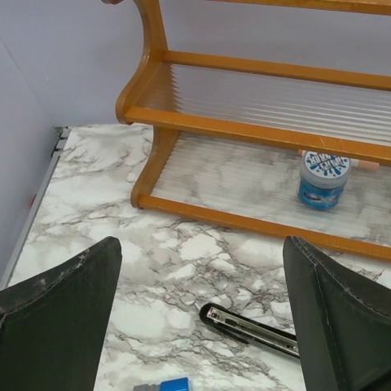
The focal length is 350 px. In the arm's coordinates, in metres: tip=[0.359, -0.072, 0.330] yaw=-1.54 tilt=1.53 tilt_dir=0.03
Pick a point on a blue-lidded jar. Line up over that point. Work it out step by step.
Blue-lidded jar: at (323, 179)
Spot straight below the gripper: (228, 385)
Offset right in the picture ≈ 0.132 m
Offset up in the picture ≈ 0.221 m
Picture right, in the arm's axes = (cos(yaw), sin(yaw)) = (cos(-1.54), sin(-1.54)) = (0.031, -1.000)
Picture up, in the arm's axes = (-sin(yaw), cos(yaw)) = (1.000, 0.031)
Move = offset right × picture right + offset up × picture up = 0.132 × (0.031, -1.000) + 0.221 × (1.000, 0.031) = (0.225, -0.125) m
Goal = tip + move = (0.359, -0.072) + (0.225, -0.125) = (0.584, -0.197) m
Distance to move = √(0.225² + (-0.125)²) = 0.257 m
Lined up already (within 0.02 m)? 0.257 ≥ 0.02, so no
